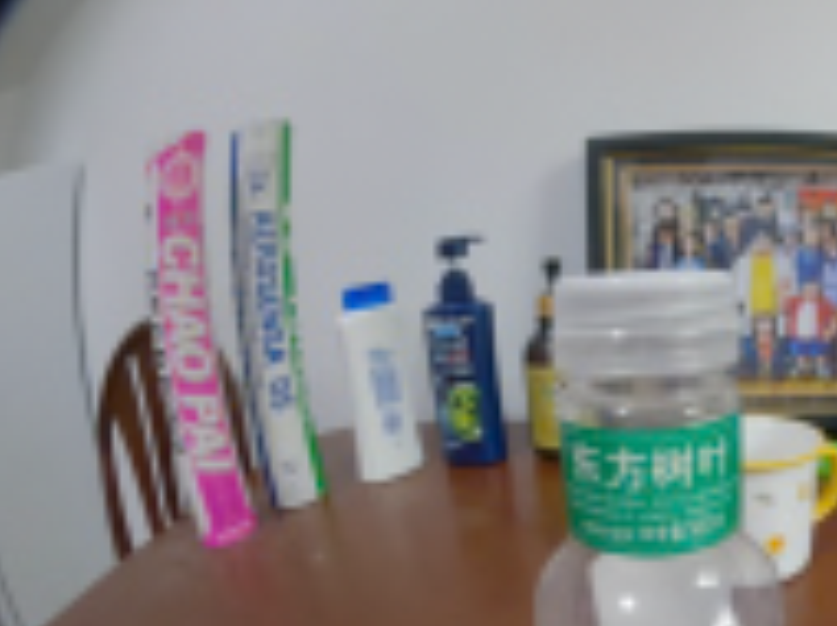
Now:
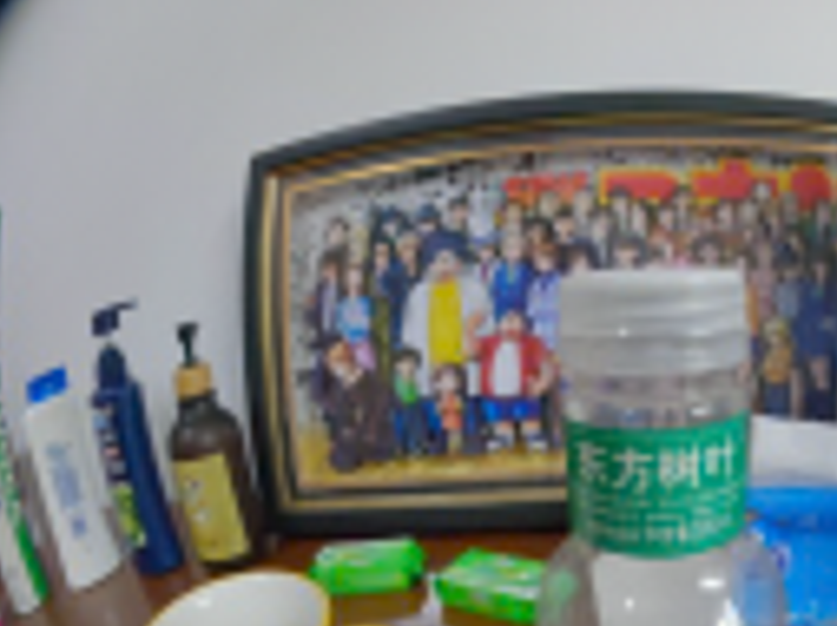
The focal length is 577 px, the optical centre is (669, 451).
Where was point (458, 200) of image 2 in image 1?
[764, 198]
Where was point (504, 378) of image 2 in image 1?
[805, 327]
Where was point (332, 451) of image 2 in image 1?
hidden
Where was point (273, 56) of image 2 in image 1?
[567, 53]
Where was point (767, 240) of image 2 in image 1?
out of view
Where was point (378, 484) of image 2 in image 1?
hidden
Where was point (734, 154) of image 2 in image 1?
out of view
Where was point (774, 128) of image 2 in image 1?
out of view
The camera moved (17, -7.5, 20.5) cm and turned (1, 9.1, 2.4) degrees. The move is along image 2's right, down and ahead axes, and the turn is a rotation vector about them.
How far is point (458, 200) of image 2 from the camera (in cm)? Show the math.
In image 1: (764, 198)
Lens distortion: too large to triangulate
Depth by eye ≈ 40.9 cm
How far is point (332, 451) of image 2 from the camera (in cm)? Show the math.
In image 1: hidden, so can't triangulate
Depth by eye ≈ 42.7 cm
